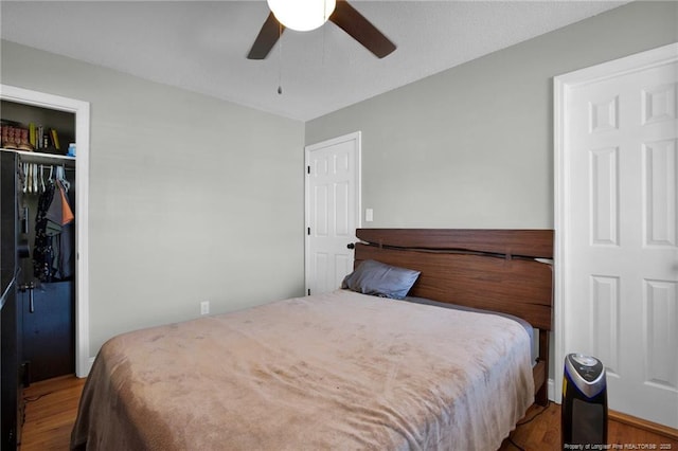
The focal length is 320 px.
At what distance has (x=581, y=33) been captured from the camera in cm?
203

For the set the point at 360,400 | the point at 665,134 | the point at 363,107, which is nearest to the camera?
the point at 360,400

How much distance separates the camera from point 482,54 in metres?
2.42

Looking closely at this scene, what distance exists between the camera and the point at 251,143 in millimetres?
3518

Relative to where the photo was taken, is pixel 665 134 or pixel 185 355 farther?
pixel 665 134

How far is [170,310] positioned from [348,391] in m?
2.47

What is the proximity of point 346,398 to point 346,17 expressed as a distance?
1.63 meters

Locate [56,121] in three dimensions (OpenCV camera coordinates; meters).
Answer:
(-2.62, -0.97, 2.98)

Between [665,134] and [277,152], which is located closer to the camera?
[665,134]

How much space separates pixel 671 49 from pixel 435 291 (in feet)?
6.50

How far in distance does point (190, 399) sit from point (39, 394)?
7.20ft

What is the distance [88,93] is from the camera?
2555 mm

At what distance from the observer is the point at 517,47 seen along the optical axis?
2.28m

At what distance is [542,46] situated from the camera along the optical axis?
2174 mm

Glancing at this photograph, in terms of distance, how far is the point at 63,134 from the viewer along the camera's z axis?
299 centimetres

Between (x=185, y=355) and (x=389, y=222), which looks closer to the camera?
(x=185, y=355)

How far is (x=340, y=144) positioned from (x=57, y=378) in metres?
3.24

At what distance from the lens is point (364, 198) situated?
329 cm

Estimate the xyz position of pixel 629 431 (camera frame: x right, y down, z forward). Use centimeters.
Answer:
(164, 116, 181)

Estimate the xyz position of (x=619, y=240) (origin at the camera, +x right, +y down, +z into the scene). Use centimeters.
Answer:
(168, 9, 193)

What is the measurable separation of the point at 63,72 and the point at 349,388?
3064mm

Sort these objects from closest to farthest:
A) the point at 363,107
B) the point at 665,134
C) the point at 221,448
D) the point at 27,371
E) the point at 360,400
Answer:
the point at 221,448
the point at 360,400
the point at 665,134
the point at 27,371
the point at 363,107

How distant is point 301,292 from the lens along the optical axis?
3.97m
